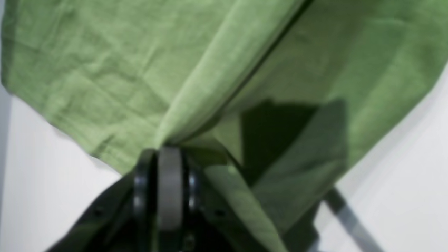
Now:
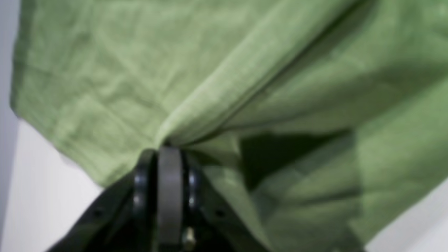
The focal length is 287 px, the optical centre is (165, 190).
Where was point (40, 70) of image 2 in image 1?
[28, 47]
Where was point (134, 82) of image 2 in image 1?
[118, 58]
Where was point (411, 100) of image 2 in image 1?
[341, 74]
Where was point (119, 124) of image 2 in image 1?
[106, 97]
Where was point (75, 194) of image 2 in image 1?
[69, 166]
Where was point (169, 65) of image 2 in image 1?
[149, 42]
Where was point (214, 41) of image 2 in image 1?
[187, 20]
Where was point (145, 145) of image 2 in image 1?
[131, 117]
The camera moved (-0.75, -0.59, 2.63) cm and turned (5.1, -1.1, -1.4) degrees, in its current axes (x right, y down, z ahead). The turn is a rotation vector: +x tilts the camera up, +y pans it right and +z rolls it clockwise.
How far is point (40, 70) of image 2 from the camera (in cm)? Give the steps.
In image 1: (28, 47)
Lens distortion: small
With the camera's turn undone = (28, 47) rotated by (-5.1, 1.1, 1.4) degrees = (43, 76)
Disparity in y = 76 - 70 = 6 px, too small to triangulate
Depth ≈ 29.1 cm
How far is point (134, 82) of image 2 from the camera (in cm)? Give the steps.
In image 1: (118, 58)
Lens distortion: small
With the camera's turn undone = (118, 58) rotated by (-5.1, 1.1, 1.4) degrees = (128, 87)
Disparity in x = 128 - 134 = -6 px, too small to triangulate
Depth ≈ 20.7 cm
